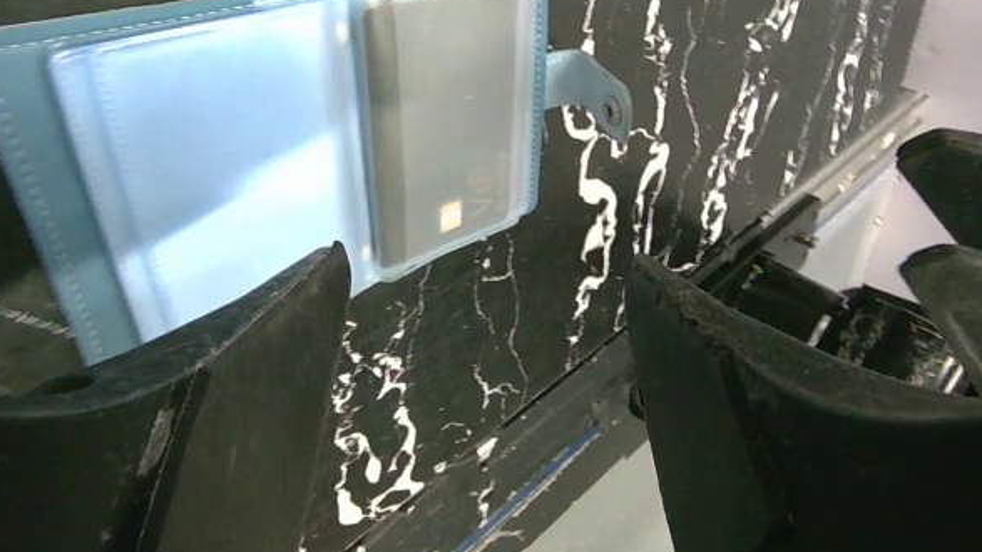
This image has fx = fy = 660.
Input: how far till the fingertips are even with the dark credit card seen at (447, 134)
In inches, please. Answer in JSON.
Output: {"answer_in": 2.4}
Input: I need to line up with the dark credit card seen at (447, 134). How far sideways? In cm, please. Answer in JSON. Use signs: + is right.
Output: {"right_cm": -1.2}
